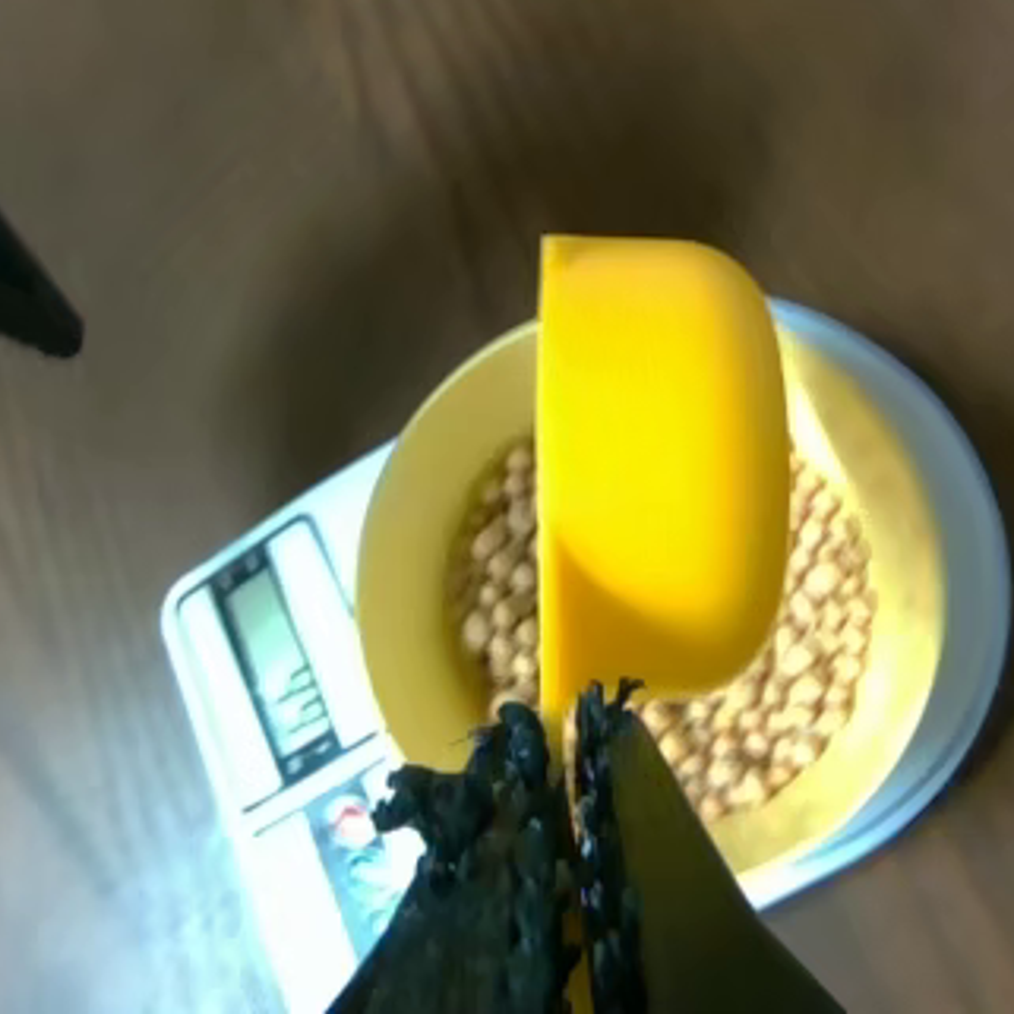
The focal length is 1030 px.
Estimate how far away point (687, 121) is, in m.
0.32
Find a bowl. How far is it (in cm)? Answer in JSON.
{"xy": [475, 412], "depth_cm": 23.1}
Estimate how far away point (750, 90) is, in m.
0.32
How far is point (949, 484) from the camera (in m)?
0.23
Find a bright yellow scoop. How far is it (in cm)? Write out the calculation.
Position in the image: (658, 361)
Edges: (538, 475), (788, 475)
Size in pixels = 788 − 538 = 250 px
Real size ≈ 3.0 cm
Depth = focal length × real size / size in pixels = 1030 × 3.0 / 250 = 12.4 cm
